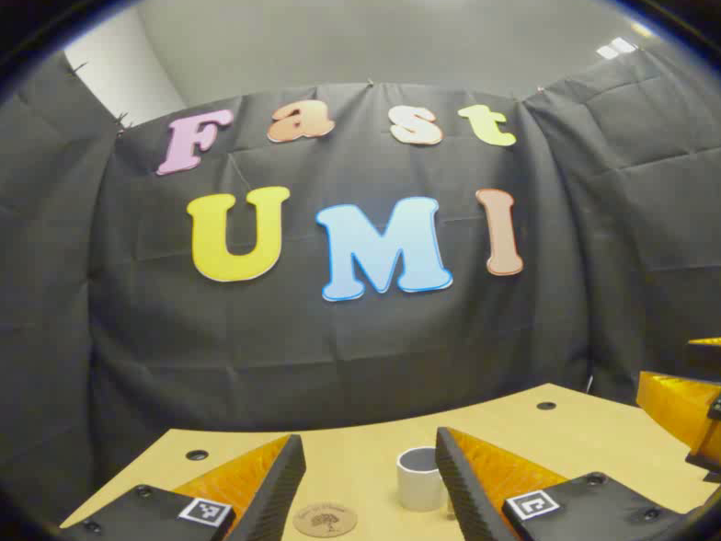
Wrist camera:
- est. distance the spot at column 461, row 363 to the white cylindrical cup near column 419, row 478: 69.3 cm
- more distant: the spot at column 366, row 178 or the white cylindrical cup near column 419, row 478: The spot at column 366, row 178
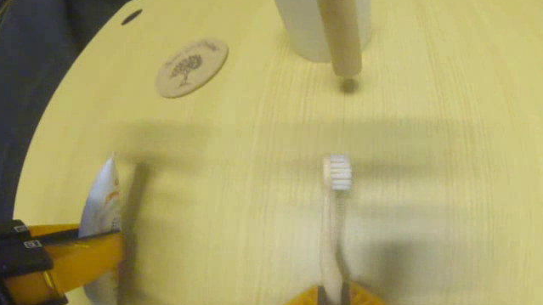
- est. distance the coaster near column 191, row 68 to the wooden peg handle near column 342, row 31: 19.6 cm
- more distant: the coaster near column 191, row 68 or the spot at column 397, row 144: The coaster near column 191, row 68
